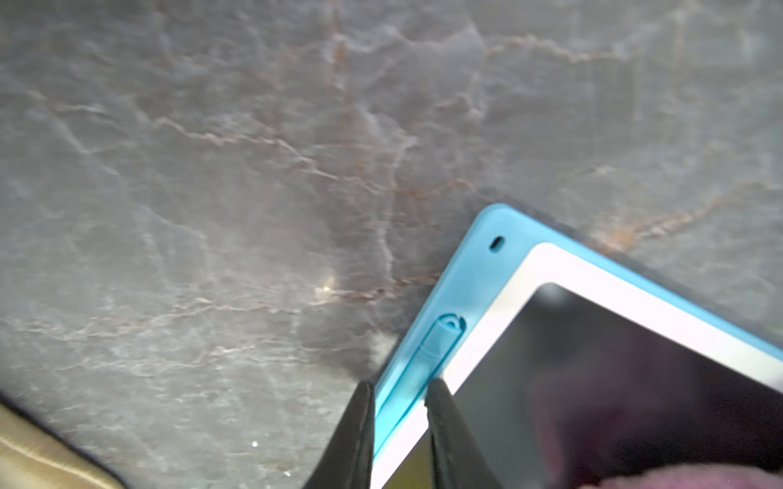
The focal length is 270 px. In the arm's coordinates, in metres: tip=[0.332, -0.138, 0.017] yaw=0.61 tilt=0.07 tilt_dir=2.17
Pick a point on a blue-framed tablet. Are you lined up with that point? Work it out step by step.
Blue-framed tablet: pixel (515, 257)
Spot straight below the gripper: (392, 395)
Gap right in the image ≈ 0.034 m
Gap up in the image ≈ 0.049 m
Image right, in the arm's axes = (cos(yaw), sin(yaw)) = (cos(0.61), sin(0.61)) = (0.820, 0.573)
Image up, in the arm's axes = (-sin(yaw), cos(yaw)) = (-0.573, 0.820)
Move = gap right · image right + gap up · image up = 0.034 · (0.820, 0.573) + 0.049 · (-0.573, 0.820) = (0.000, 0.060) m
Goal = tip + move = (0.332, -0.138) + (0.000, 0.060) = (0.332, -0.078) m
Distance to move = √(0.000² + 0.060²) = 0.060 m
Lined up (within 0.02 m)? 0.060 ≥ 0.02, so no
